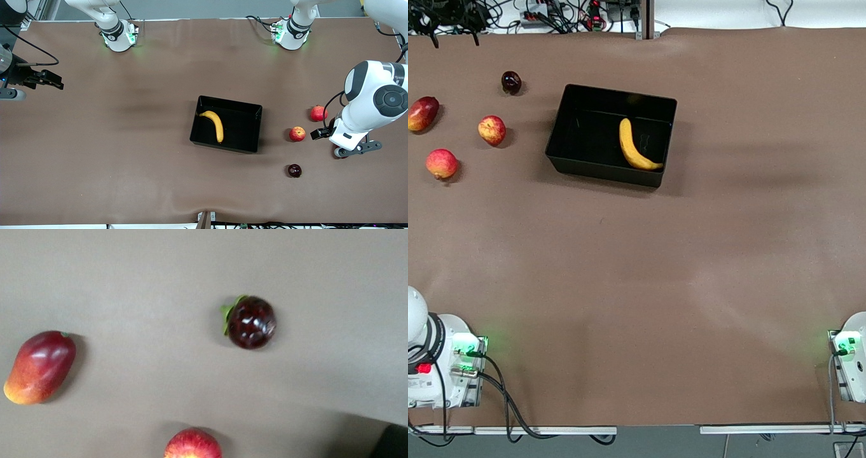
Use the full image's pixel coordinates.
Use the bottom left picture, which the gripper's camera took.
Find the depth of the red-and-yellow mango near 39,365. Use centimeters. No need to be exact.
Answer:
40 cm
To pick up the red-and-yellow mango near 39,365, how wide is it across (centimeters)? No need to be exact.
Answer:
6 cm
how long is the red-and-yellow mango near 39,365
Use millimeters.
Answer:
109 mm
